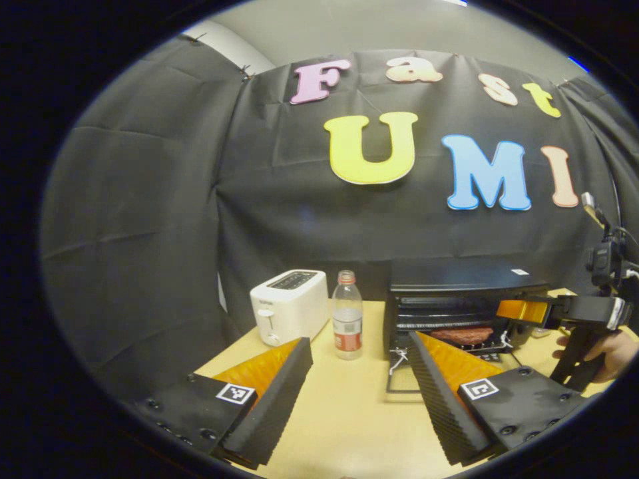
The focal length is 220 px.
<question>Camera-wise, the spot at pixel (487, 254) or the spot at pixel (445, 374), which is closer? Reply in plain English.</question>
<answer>Going with the spot at pixel (445, 374).</answer>
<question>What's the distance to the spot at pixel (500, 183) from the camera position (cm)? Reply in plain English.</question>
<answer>Approximately 54.1 cm.</answer>
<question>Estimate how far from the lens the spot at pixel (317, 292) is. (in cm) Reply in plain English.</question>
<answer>The spot at pixel (317, 292) sits about 55.0 cm away.</answer>
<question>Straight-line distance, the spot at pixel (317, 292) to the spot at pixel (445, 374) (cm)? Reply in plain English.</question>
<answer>approx 49.0 cm</answer>
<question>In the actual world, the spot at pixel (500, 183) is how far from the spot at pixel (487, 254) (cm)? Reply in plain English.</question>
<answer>Just about 31.0 cm.</answer>
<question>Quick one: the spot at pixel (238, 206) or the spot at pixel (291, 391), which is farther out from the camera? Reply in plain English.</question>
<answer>the spot at pixel (238, 206)</answer>
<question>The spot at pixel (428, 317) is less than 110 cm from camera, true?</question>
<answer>yes</answer>
